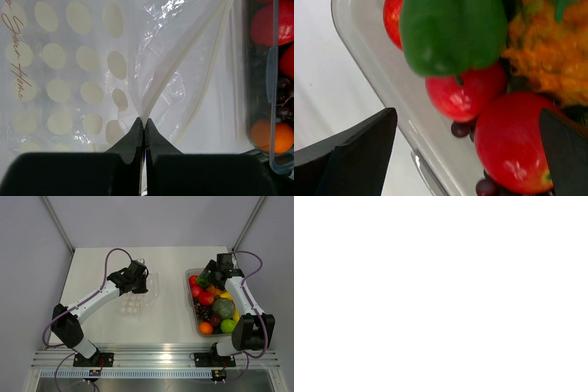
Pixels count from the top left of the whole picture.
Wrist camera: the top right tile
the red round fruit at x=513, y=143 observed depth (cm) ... 18.9
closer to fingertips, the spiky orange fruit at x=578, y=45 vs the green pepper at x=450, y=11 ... green pepper
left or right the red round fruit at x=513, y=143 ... right
